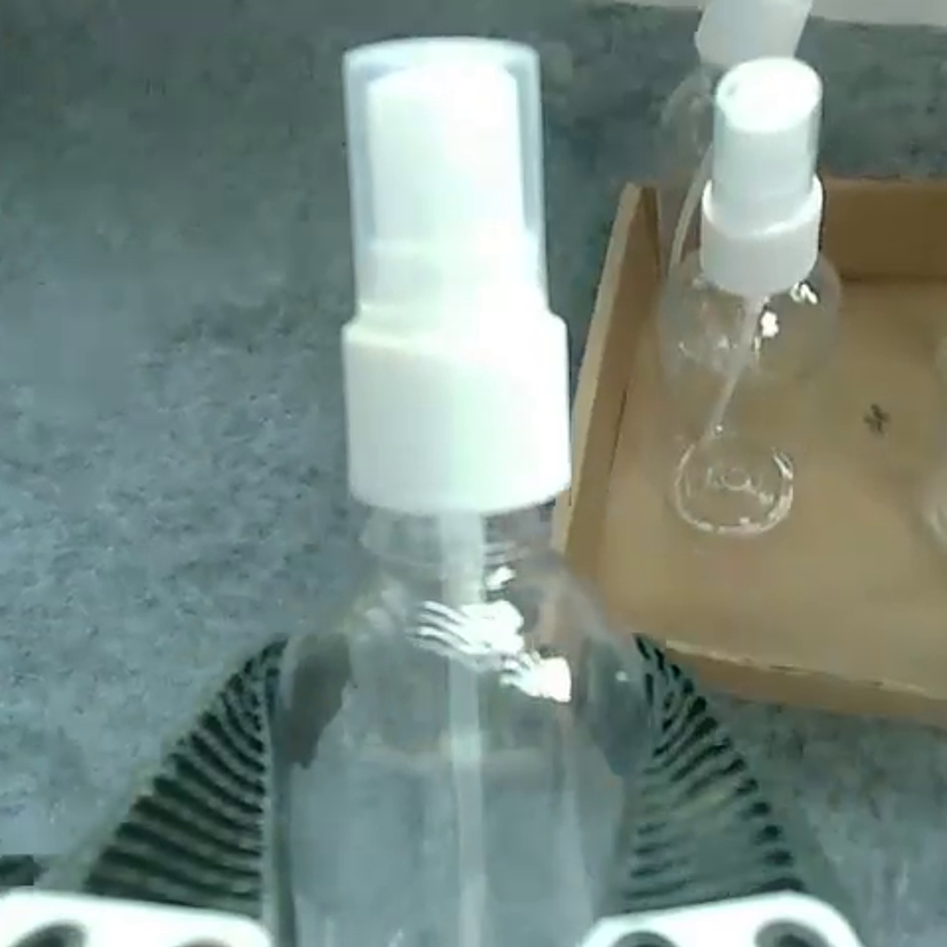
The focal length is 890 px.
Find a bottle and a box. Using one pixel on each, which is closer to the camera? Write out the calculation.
Bottle: at (746, 315), depth ≈ 18.6 cm
Box: at (839, 611), depth ≈ 24.4 cm
Depths: 18.6 < 24.4
Answer: bottle
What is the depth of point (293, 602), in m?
0.279
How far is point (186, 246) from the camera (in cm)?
37.0
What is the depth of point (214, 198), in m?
0.381
